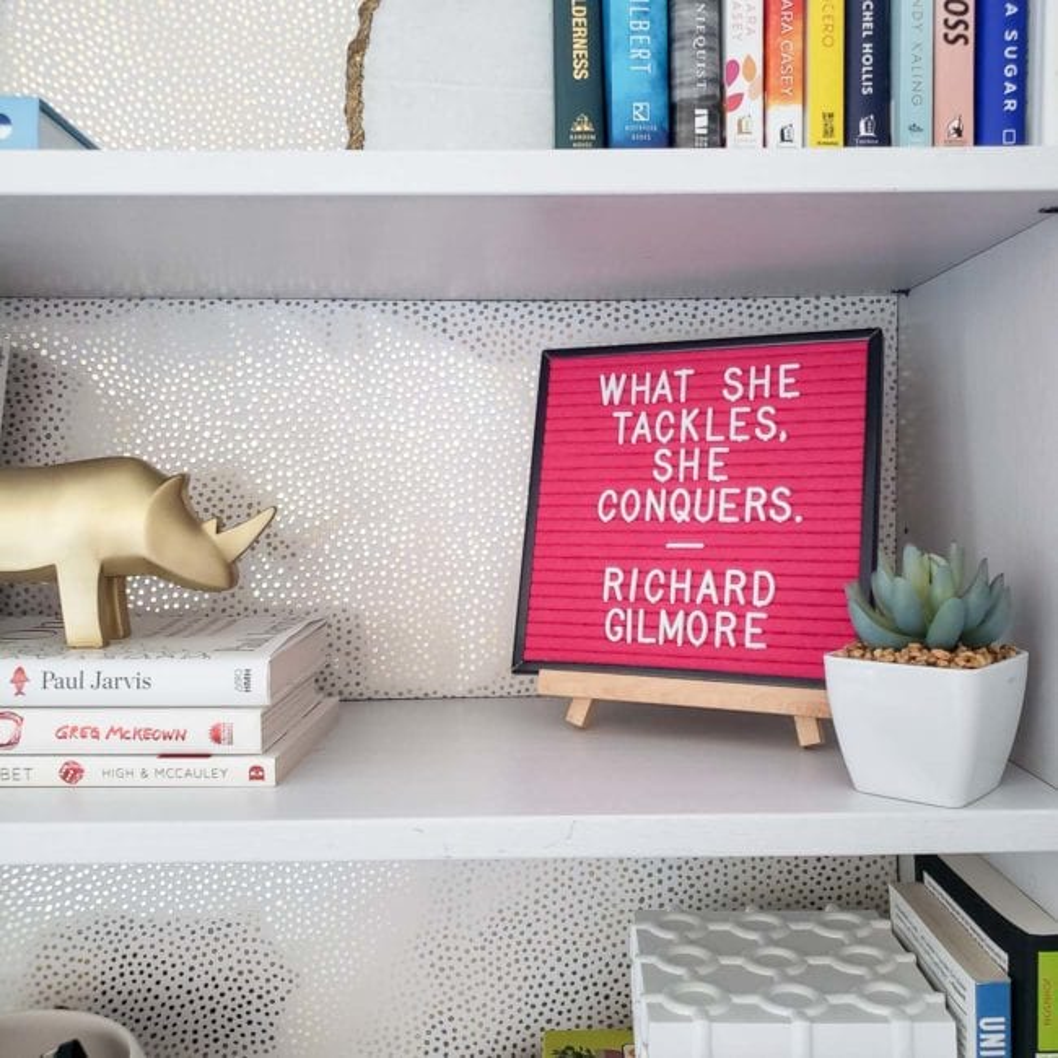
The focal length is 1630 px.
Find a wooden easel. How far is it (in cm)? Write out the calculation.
Location: (687, 695)
Endpoints: (537, 682), (827, 712)
Apparent size = √((827 − 537)² + (712 − 682)²) = 292 px
Real size ≈ 21.4 cm
Depth = focal length × real size ÷ apparent size = 1630 × 21.4 ÷ 292 = 119.5 cm
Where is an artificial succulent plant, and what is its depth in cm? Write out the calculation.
Location: (930, 603)
Endpoints: (848, 603), (1009, 603)
Apparent size = 1009 − 848 = 161 px
Real size ≈ 10.7 cm
Depth = focal length × real size ÷ apparent size = 1630 × 10.7 ÷ 161 = 108.3 cm
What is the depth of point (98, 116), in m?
1.360
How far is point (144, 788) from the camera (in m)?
1.121
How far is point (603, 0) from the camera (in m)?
1.187
